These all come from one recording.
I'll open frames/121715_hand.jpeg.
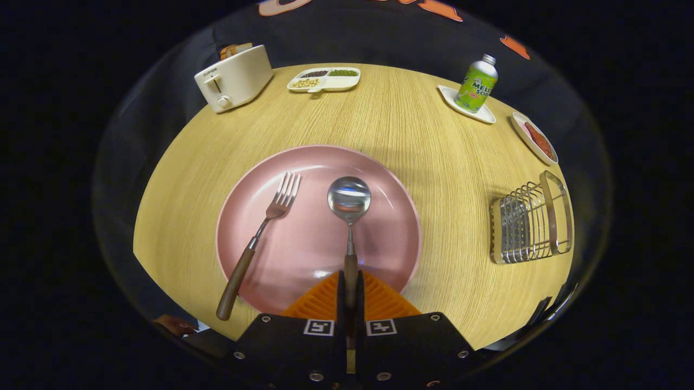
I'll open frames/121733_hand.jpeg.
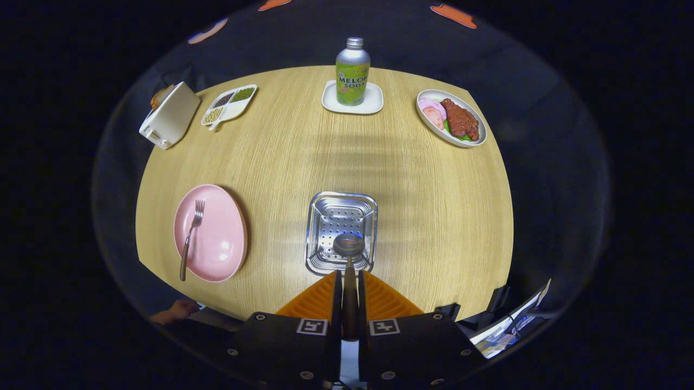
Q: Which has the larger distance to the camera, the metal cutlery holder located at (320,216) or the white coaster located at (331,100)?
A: The white coaster.
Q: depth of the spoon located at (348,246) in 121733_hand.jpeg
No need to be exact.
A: 26 cm.
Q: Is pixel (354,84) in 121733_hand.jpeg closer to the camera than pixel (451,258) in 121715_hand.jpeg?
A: Nope.
